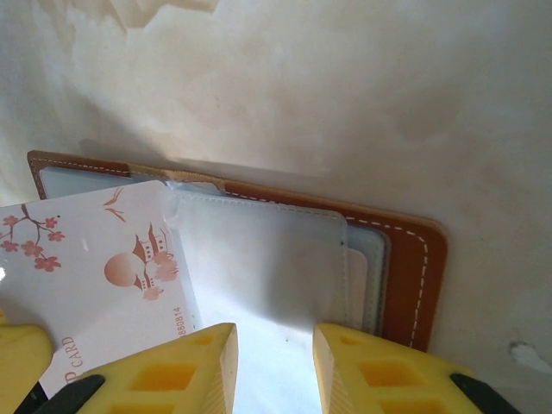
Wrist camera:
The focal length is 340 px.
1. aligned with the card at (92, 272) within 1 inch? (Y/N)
N
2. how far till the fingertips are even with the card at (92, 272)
0.6 inches
